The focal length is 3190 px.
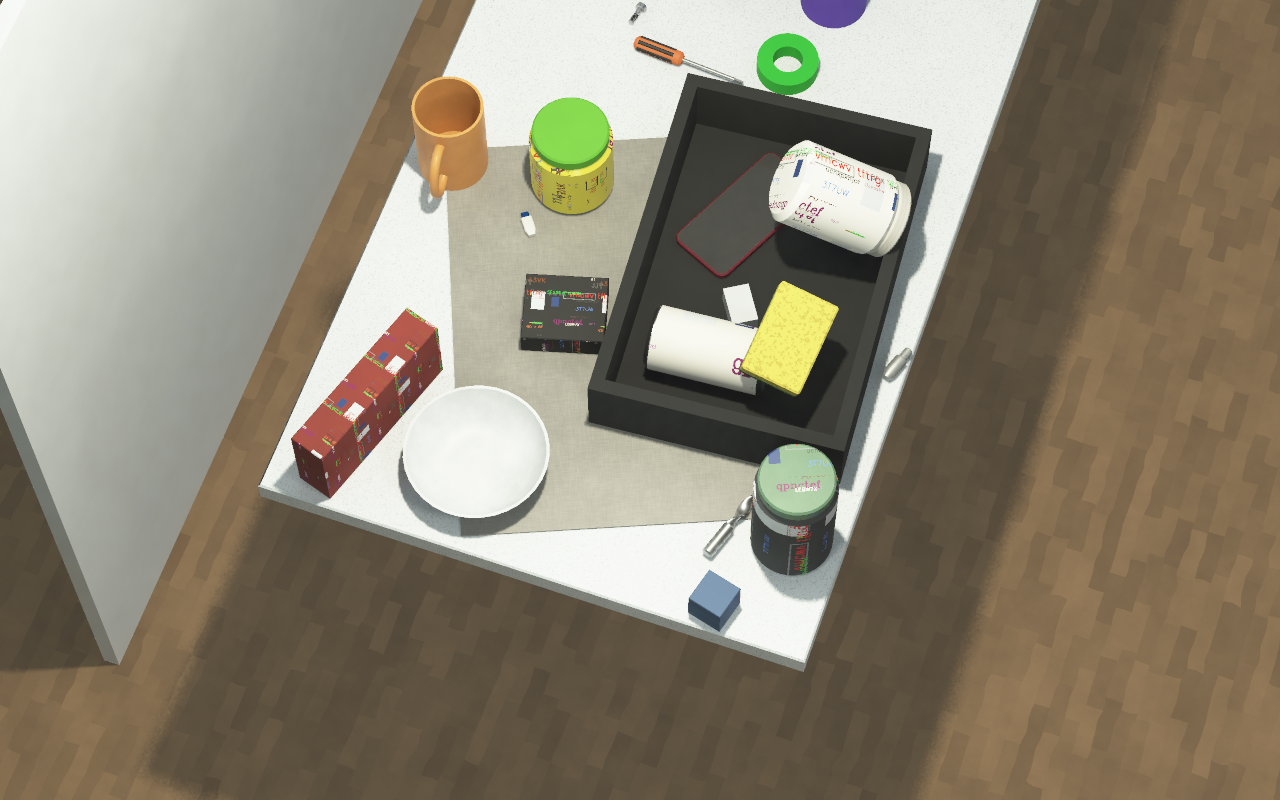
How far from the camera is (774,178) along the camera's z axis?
320.6 cm

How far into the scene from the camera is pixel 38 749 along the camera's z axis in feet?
12.32

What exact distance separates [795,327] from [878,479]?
31.59 inches

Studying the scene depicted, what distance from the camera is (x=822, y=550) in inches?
121.79

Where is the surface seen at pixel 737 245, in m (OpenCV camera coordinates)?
(0.100, -0.159, 3.281)

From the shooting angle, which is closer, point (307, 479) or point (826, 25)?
point (307, 479)

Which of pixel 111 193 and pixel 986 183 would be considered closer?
pixel 111 193

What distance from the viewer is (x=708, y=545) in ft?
10.27

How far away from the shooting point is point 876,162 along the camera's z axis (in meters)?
3.33

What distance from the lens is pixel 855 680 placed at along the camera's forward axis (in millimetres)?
3791

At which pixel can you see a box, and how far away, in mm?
[564,313], 3226 mm

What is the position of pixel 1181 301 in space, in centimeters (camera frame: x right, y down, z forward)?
(68.3, -12.4, 401.9)

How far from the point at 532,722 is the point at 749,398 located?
717 millimetres

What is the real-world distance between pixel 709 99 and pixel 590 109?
5.40 inches

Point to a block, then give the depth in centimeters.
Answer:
(714, 600), 307.8 centimeters

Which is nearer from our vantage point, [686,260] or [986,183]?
[686,260]

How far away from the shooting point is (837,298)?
3.26 m

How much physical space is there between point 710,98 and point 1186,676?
991mm

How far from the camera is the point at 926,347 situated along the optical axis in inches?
157.13
